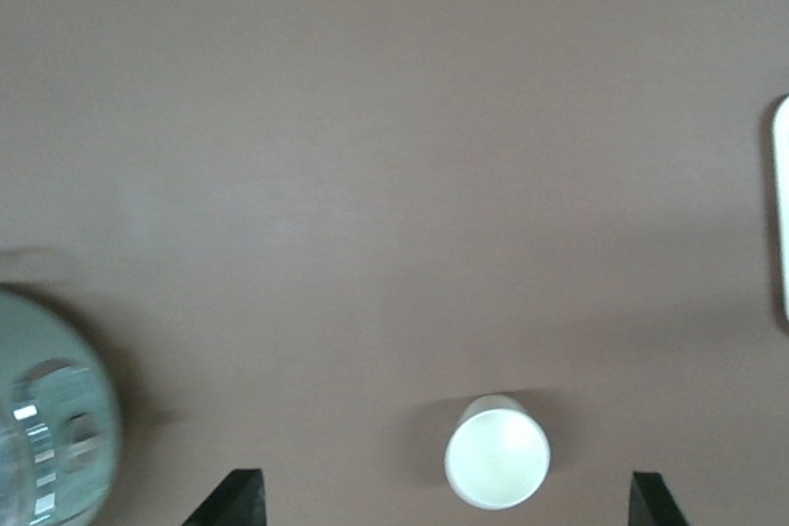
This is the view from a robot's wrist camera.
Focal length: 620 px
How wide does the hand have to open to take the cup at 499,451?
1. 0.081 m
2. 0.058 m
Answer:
1.
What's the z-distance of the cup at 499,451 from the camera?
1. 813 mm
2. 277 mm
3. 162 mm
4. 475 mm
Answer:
4.
